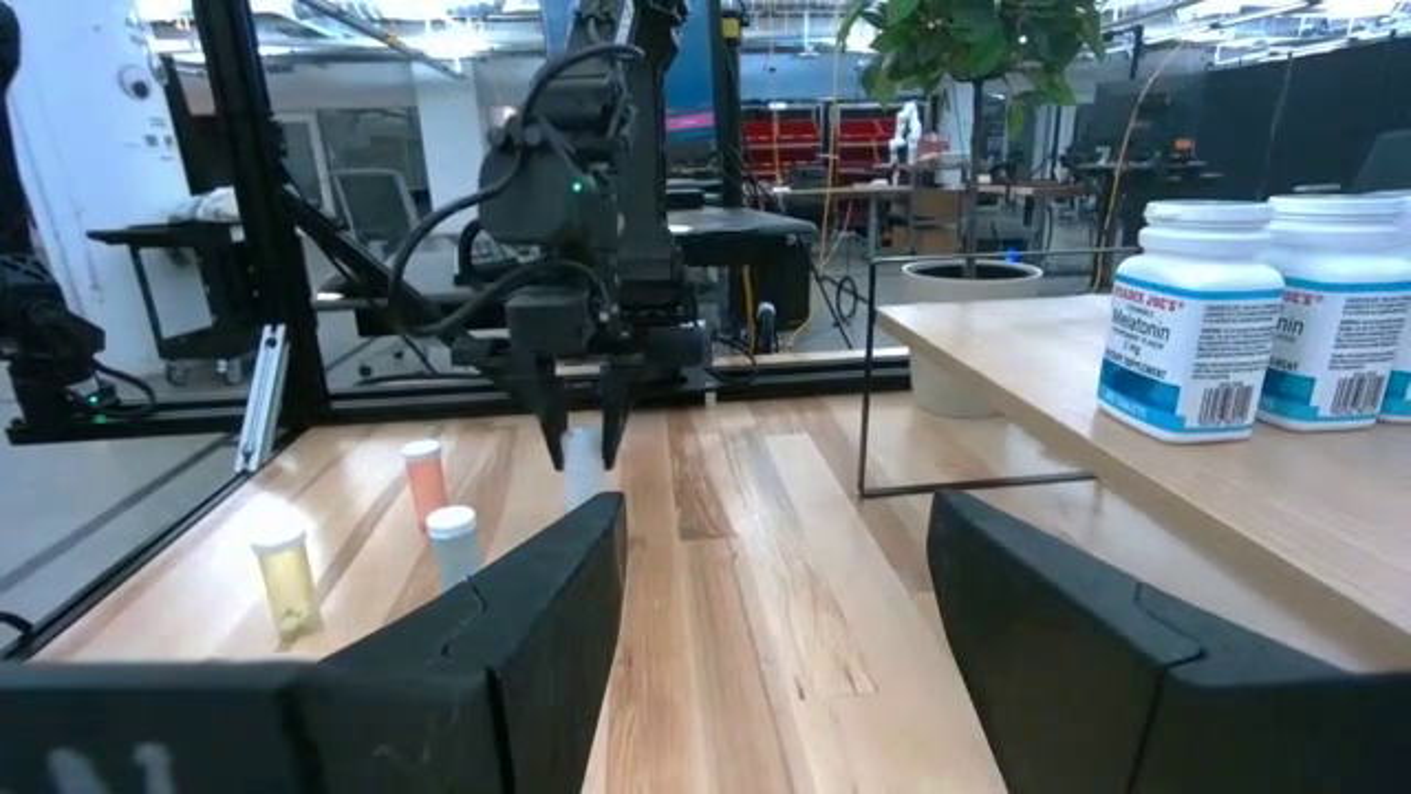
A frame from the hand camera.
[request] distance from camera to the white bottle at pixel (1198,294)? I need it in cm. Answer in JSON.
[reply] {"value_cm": 24.1}
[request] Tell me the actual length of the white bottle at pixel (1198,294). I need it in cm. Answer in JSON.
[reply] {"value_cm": 8.5}
